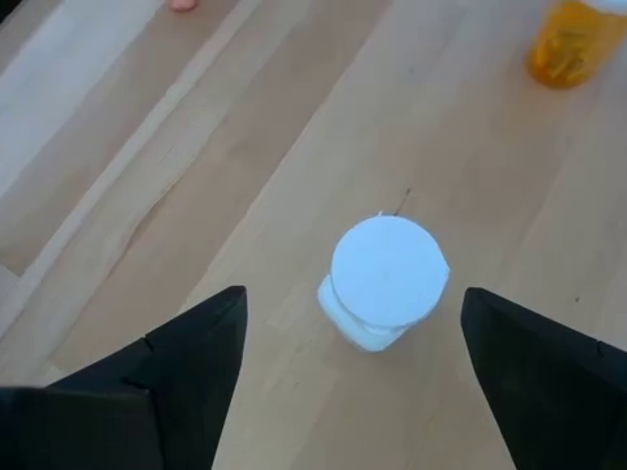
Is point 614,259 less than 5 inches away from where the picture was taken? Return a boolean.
False

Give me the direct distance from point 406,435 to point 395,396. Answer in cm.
~1.9 centimeters.

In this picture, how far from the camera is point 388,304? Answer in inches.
~5.6 inches.

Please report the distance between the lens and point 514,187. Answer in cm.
~23.6 centimeters.

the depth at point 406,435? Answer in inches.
~8.0 inches.

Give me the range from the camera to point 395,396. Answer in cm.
~21.0 centimeters.

